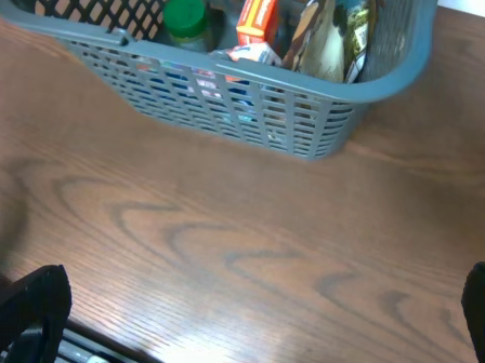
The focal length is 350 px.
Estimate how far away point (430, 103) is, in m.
0.594
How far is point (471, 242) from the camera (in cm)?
51.1
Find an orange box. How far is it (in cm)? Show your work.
Position in the image: (257, 26)
Endpoints: (240, 17), (277, 19)
Size in the image = sqrt((277 - 240)**2 + (19 - 17)**2) = 37 px
True size ~ 5.0 cm
Depth = focal length * true size / size in the image = 350 * 5.0 / 37 = 47.3 cm
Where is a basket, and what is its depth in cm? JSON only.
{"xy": [254, 103], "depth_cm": 38.2}
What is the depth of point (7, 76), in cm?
64.3
